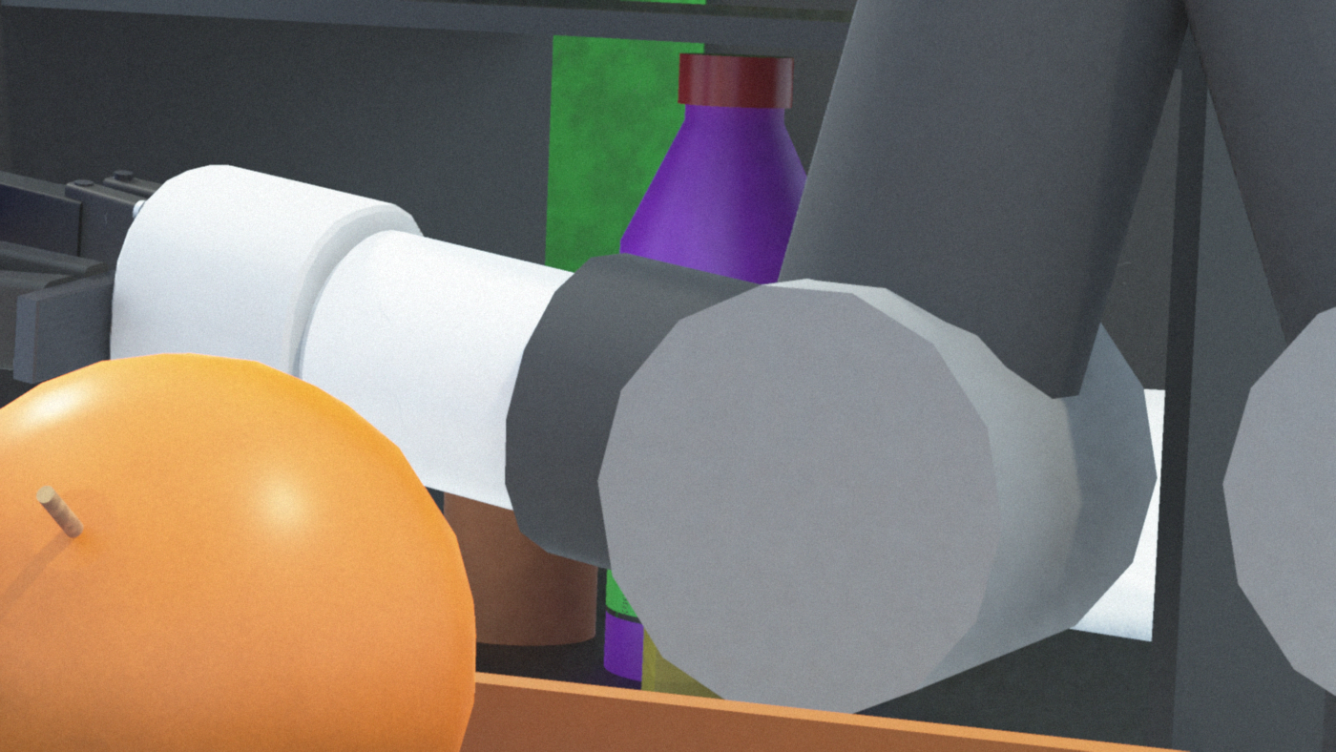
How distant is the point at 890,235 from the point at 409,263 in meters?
0.119

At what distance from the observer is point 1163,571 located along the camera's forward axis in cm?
82.2

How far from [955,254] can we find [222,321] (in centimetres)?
16.8

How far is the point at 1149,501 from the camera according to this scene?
79.3 centimetres

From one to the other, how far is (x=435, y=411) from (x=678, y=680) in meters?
0.161

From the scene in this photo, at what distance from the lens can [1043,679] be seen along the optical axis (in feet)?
3.375

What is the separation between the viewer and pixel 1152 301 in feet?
6.031

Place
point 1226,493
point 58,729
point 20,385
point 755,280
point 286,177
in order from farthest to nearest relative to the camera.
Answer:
1. point 286,177
2. point 20,385
3. point 755,280
4. point 1226,493
5. point 58,729

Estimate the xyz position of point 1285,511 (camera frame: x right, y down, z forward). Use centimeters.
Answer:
(11.3, 2.5, 70.5)

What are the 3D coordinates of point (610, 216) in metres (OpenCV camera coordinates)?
(-0.028, -0.077, 1.868)

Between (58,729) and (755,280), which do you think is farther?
(755,280)

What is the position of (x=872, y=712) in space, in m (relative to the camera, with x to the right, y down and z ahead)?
(0.052, 0.085, 0.974)

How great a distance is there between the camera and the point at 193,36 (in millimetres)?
1090

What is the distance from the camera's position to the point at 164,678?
499 mm

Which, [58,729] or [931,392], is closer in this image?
[58,729]

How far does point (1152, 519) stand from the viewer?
1.393 metres

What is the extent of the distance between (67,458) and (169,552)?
0.022 m

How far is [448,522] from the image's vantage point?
105.8cm

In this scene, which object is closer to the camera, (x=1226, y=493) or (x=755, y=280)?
(x=1226, y=493)

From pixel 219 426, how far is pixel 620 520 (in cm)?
23.6

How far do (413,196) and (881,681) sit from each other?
475 mm

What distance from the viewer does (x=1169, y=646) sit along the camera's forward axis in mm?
823

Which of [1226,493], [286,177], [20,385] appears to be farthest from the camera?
[286,177]
